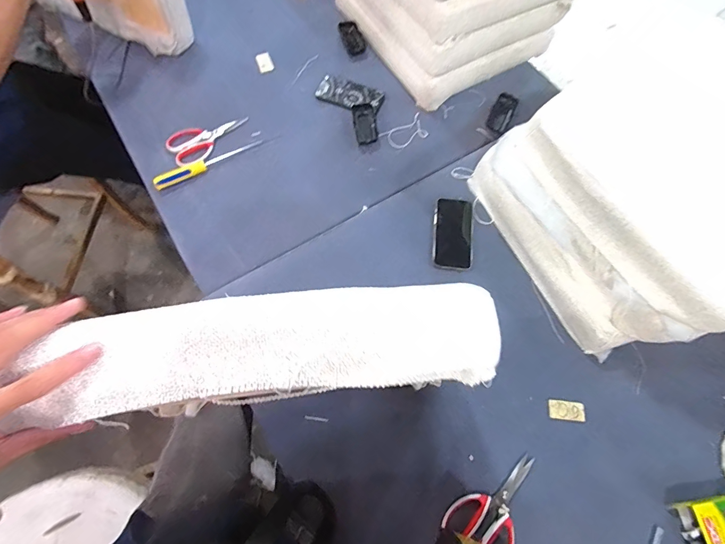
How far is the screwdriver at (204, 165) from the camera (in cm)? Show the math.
Edges: (153, 186), (267, 140)
Real span parallel to the image plane ≈ 27.9 cm
Span in the image = √((267 − 153)² + (186 − 140)²) = 123 px
Focal length ≈ 380 px
Distance = focal length × real span / span in the image = 380 × 27.9 / 123 = 86.2 cm
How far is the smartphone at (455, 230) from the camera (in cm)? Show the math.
Edges: (453, 198), (451, 269)
Real span parallel to the image plane ≈ 14.9 cm
Span in the image = √((453 − 451)² + (269 − 198)²) = 71 px
Distance = focal length × real span / span in the image = 380 × 14.9 / 71 = 79.7 cm
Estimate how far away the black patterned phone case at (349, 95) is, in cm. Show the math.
Edges: (318, 85), (381, 105)
Real span parallel to the image plane ≈ 16.5 cm
Span in the image = √((381 − 318)² + (105 − 85)²) = 66 px
Distance = focal length × real span / span in the image = 380 × 16.5 / 66 = 95.0 cm
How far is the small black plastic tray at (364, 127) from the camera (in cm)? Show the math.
Edges: (362, 104), (367, 145)
Real span parallel to the image plane ≈ 9.8 cm
Span in the image = √((367 − 362)² + (145 − 104)²) = 41 px
Distance = focal length × real span / span in the image = 380 × 9.8 / 41 = 90.8 cm
